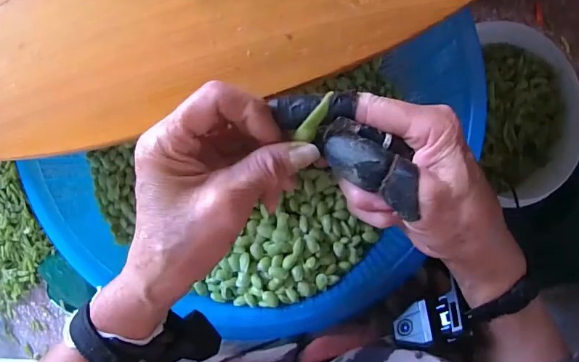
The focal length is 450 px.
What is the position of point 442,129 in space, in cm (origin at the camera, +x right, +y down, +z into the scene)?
(8.4, -2.7, 23.2)

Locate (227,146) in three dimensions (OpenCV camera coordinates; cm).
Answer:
(-3.9, -2.2, 27.9)

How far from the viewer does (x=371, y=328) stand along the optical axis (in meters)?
0.345

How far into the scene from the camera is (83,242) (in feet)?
1.192

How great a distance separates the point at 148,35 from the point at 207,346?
220mm

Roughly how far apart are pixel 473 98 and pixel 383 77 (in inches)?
5.65

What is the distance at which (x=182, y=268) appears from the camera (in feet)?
0.758

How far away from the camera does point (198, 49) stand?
0.277 metres

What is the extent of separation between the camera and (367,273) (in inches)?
13.75

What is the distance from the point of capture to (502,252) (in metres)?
0.244

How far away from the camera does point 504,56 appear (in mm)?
730

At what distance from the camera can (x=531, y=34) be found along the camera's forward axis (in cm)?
71.0

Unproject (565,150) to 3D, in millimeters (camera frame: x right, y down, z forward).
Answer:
(500, -51, 687)

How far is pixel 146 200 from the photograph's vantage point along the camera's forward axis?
0.228 metres
